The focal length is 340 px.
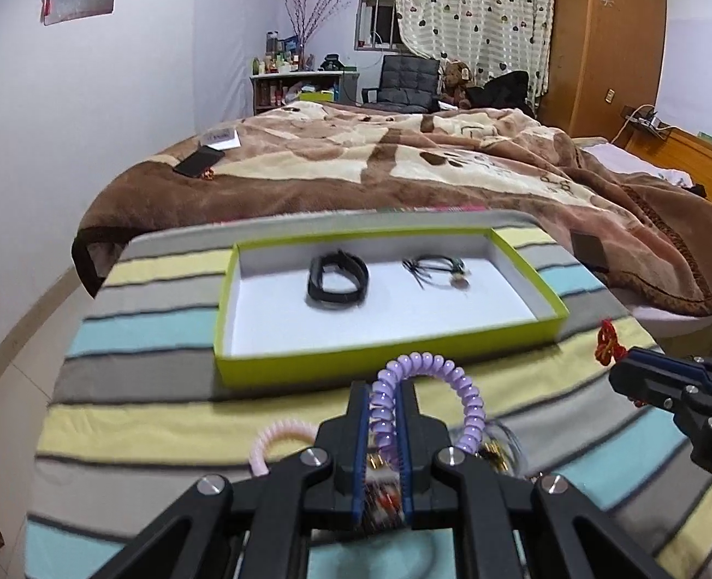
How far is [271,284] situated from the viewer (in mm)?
311

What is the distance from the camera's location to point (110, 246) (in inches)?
27.06

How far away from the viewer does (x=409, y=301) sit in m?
0.297

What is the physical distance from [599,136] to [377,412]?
84.44 inches

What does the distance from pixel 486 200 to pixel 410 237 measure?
0.422 metres

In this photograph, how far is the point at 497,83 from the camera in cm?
199.9

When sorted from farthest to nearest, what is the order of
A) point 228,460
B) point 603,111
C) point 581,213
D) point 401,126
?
1. point 603,111
2. point 401,126
3. point 581,213
4. point 228,460

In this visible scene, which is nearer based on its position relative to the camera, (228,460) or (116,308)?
(228,460)

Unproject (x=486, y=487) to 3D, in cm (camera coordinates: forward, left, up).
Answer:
(6.2, -2.9, -4.5)

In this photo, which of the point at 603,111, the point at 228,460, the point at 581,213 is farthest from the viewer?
the point at 603,111

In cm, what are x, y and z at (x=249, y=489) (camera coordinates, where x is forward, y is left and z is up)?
(7.0, 2.7, -4.9)

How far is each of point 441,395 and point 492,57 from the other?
2740 mm

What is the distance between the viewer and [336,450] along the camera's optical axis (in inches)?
3.22

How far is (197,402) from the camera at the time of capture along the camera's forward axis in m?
0.205

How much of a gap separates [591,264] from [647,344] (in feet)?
1.109

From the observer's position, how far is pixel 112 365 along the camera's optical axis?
22.1 centimetres

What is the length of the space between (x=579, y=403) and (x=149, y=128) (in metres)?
1.943

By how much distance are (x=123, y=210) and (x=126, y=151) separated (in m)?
1.030

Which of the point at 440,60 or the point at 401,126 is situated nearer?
the point at 401,126

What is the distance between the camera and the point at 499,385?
0.223 meters

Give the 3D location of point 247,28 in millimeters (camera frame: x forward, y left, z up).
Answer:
(1809, 828, 1901)

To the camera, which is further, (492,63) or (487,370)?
(492,63)

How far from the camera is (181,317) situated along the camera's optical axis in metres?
0.272
